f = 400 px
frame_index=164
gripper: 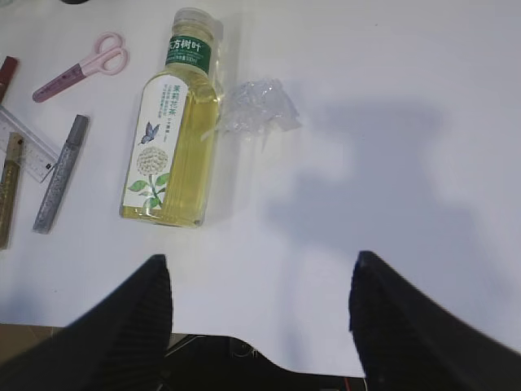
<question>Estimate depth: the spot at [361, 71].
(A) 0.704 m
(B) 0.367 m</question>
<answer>(B) 0.367 m</answer>
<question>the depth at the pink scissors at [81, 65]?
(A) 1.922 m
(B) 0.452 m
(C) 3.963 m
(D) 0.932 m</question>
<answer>(B) 0.452 m</answer>
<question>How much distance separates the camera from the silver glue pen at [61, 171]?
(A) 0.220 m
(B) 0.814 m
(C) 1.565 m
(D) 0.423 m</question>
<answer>(D) 0.423 m</answer>
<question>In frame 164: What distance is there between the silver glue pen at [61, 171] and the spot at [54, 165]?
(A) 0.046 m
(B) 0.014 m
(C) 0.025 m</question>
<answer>(B) 0.014 m</answer>
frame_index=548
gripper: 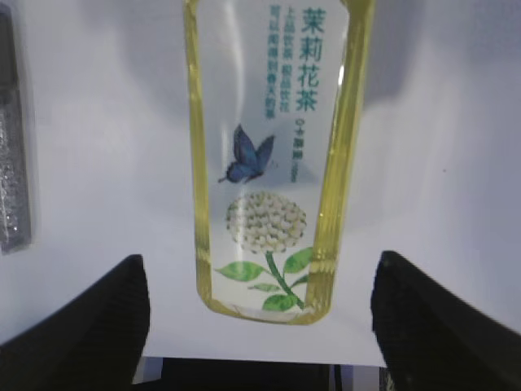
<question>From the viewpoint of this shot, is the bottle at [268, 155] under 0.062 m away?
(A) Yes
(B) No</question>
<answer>(B) No</answer>
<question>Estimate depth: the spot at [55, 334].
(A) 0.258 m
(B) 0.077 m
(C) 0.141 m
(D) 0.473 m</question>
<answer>(B) 0.077 m</answer>
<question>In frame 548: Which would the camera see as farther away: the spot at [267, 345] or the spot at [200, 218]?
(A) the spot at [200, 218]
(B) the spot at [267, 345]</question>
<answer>(B) the spot at [267, 345]</answer>
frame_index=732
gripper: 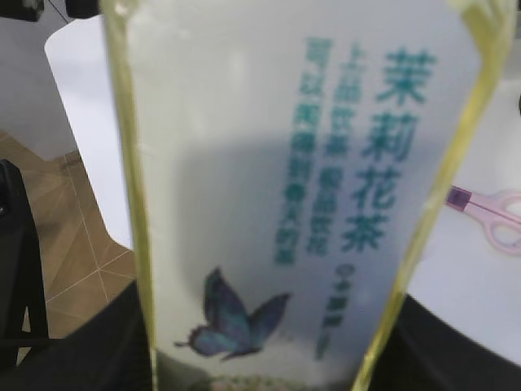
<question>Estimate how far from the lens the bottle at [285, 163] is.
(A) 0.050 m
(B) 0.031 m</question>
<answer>(A) 0.050 m</answer>
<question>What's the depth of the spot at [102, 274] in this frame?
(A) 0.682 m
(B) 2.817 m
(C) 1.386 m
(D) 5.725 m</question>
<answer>(C) 1.386 m</answer>
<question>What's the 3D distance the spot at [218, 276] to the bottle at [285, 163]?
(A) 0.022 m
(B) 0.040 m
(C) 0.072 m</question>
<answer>(A) 0.022 m</answer>
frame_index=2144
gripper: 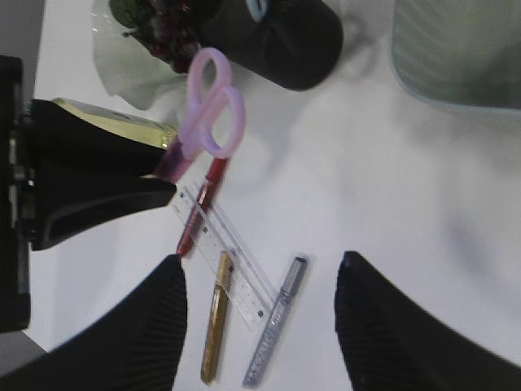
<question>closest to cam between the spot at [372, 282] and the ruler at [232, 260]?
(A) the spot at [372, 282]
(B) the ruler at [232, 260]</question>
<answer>(A) the spot at [372, 282]</answer>
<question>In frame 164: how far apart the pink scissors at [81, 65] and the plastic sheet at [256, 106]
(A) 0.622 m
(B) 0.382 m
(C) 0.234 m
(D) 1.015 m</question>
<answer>(C) 0.234 m</answer>
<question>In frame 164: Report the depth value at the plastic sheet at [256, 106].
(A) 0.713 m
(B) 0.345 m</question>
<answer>(B) 0.345 m</answer>
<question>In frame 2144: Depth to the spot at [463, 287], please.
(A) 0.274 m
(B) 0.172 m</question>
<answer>(A) 0.274 m</answer>
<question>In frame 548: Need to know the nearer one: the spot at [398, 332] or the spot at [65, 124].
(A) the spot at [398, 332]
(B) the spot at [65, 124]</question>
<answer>(A) the spot at [398, 332]</answer>
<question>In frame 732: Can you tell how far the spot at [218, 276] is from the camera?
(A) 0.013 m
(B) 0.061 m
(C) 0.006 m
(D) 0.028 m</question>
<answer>(B) 0.061 m</answer>
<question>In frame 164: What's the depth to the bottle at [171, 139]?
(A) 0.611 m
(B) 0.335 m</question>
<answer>(B) 0.335 m</answer>
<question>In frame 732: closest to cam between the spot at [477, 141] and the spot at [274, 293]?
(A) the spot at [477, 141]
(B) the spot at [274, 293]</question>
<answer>(B) the spot at [274, 293]</answer>
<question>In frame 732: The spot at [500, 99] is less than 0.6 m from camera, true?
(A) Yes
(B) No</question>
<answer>(A) Yes</answer>
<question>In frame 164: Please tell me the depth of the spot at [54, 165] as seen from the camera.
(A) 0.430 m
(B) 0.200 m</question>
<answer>(A) 0.430 m</answer>
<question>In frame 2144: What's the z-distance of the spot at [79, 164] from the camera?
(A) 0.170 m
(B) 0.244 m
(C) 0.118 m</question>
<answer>(B) 0.244 m</answer>
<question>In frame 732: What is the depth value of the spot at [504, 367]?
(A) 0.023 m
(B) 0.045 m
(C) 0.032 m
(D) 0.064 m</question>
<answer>(D) 0.064 m</answer>
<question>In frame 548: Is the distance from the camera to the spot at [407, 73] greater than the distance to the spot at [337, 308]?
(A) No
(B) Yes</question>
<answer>(A) No</answer>
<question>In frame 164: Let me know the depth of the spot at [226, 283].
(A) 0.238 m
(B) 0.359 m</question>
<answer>(B) 0.359 m</answer>
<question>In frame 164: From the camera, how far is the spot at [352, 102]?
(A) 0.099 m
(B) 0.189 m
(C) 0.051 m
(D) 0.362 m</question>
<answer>(D) 0.362 m</answer>
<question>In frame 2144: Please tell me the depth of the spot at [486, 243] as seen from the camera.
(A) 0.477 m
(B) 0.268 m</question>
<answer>(B) 0.268 m</answer>
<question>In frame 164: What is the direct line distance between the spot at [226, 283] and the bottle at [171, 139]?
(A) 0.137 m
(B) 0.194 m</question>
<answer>(A) 0.137 m</answer>
